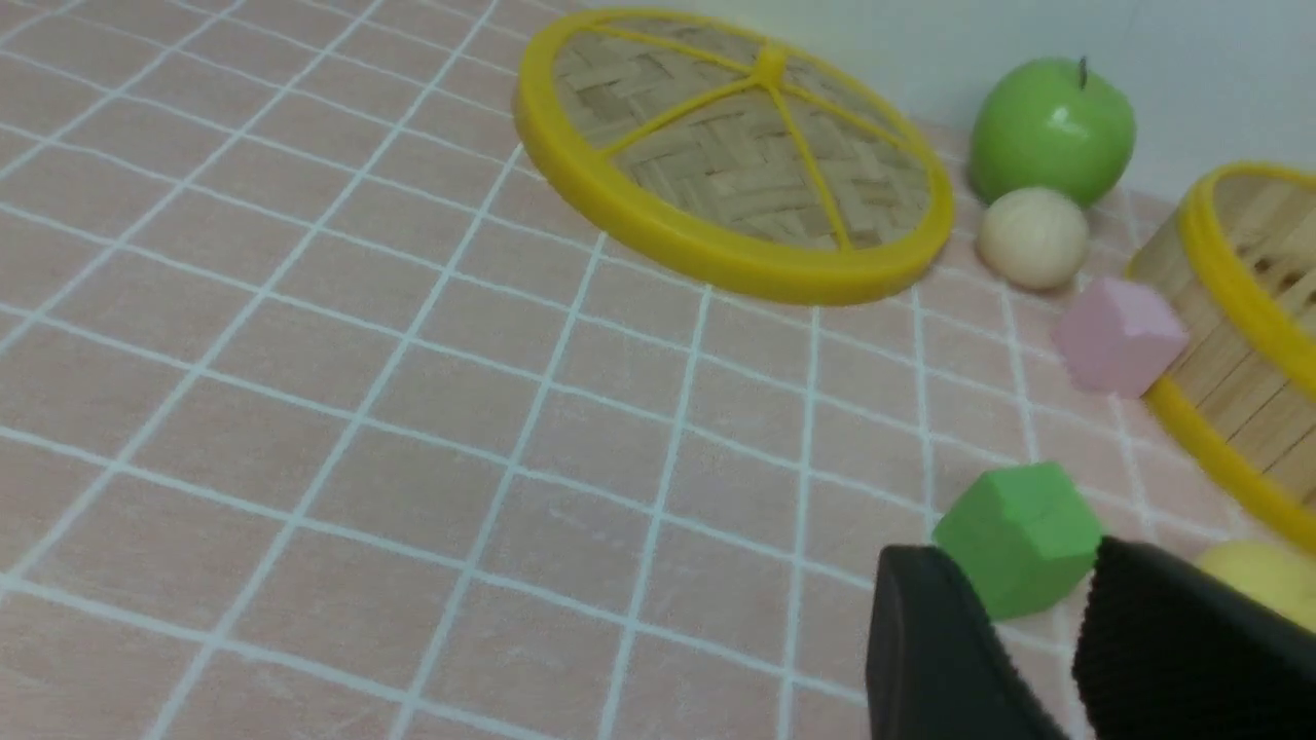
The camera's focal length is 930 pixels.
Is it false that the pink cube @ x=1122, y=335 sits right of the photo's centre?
No
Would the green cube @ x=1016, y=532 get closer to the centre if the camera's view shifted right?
Yes
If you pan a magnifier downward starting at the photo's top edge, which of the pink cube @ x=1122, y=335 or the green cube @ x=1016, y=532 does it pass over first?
The pink cube
